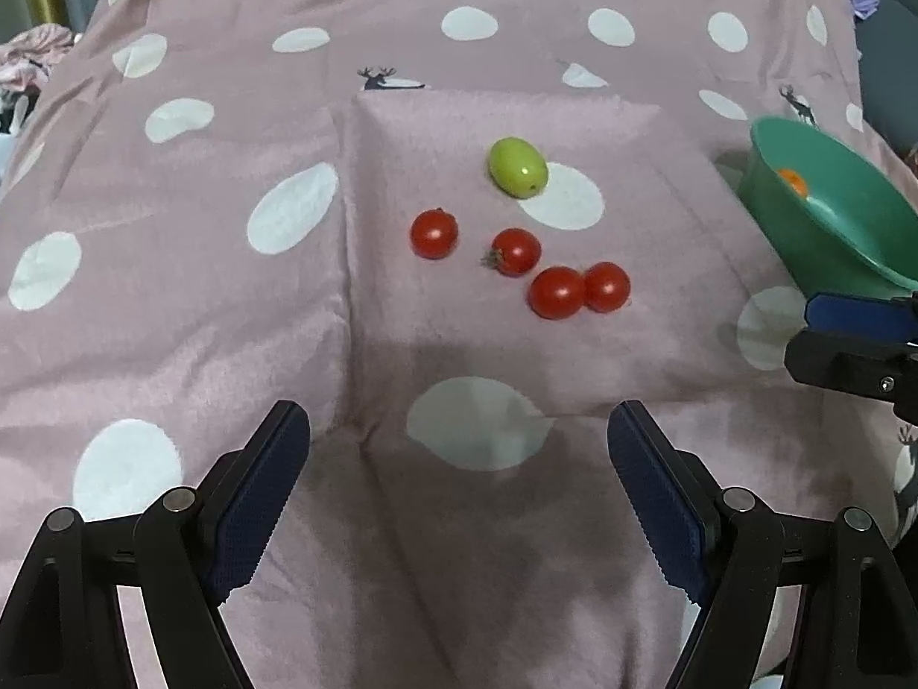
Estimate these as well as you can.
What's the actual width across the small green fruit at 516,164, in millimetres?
about 46mm

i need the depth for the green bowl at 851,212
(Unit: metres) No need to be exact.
about 0.33m

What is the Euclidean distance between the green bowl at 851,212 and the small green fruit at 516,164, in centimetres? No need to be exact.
about 35cm

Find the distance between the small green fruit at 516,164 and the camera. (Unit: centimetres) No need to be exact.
about 30cm

